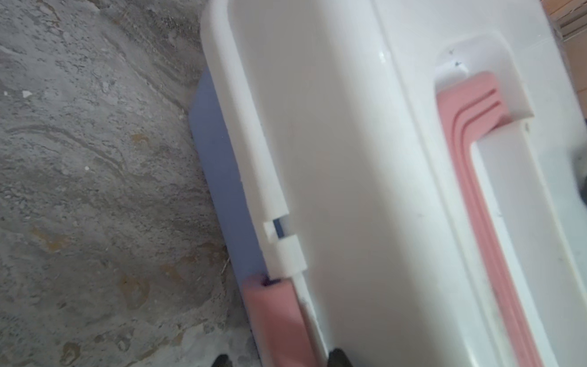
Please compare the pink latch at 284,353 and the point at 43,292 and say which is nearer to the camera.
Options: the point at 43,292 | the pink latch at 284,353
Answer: the pink latch at 284,353
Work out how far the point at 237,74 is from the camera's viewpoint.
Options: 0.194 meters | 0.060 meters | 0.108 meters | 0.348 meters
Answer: 0.108 meters
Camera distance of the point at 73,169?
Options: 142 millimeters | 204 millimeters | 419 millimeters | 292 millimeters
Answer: 142 millimeters
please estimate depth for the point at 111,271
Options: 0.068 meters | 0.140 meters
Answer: 0.140 meters
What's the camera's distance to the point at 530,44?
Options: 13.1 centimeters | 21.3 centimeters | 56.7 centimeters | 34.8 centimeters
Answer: 13.1 centimeters
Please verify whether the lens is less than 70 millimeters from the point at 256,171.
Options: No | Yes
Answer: No
